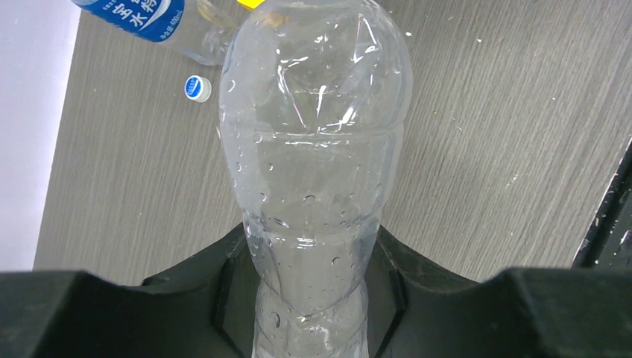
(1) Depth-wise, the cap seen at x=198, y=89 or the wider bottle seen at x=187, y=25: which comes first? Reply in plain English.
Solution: That's the wider bottle.
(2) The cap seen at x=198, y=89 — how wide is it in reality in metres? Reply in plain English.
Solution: Close to 0.034 m.
